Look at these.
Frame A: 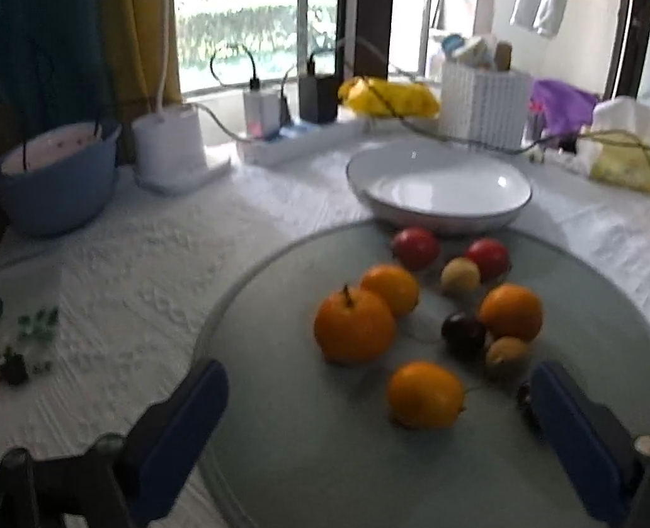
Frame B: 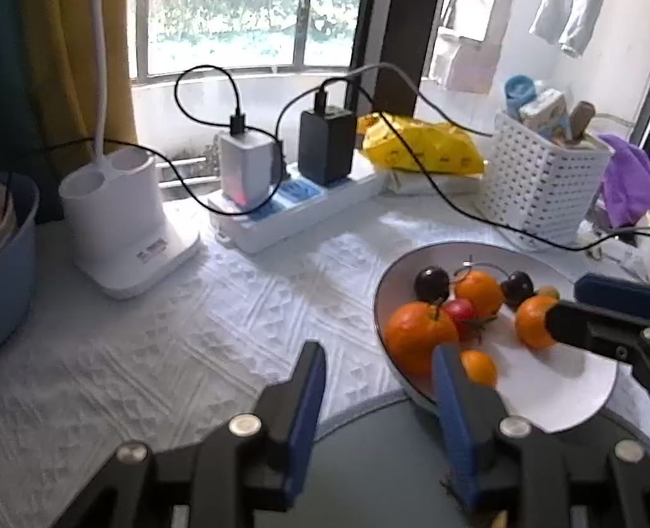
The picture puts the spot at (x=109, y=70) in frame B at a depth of 9.6in.
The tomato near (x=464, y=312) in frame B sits 9.2in from the camera.
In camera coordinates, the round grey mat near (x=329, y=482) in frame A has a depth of 6.2in.
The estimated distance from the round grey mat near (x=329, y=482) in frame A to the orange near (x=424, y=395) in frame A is 2.4in.
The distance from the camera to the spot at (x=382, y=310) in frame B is 9.4in.
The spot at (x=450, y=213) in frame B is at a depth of 15.1in.
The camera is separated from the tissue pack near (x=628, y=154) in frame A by 14.8in.
